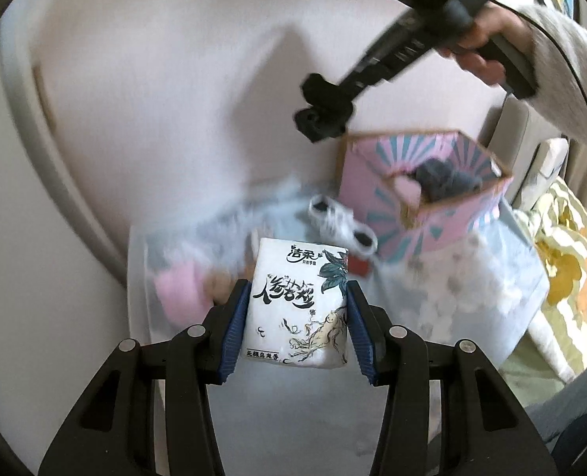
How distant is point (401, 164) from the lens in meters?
0.41

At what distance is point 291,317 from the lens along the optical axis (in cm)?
10.4

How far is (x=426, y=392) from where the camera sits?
0.164ft

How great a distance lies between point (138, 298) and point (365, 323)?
31.4 centimetres

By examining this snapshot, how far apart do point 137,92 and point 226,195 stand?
0.681 ft

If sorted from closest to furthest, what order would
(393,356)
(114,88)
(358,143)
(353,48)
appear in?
(393,356), (114,88), (353,48), (358,143)

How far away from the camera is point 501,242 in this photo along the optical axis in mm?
339

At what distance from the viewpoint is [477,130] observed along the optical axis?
0.45 m

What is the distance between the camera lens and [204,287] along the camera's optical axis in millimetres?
285

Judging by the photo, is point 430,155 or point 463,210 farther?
point 430,155

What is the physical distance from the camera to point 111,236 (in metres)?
0.32

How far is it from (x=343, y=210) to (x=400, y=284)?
129 mm

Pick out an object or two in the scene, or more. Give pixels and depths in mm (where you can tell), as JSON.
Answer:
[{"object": "pink striped box", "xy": [423, 196]}, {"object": "table", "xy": [337, 397], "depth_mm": 232}]

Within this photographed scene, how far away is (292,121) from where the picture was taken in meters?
0.31

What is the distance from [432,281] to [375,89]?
0.30 m

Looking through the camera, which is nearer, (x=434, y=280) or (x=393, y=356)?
(x=393, y=356)

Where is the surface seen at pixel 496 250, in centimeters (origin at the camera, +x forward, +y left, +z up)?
(33.0, -37.5, -2.2)

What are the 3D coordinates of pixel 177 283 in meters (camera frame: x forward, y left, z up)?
(0.284, 0.150, -0.059)
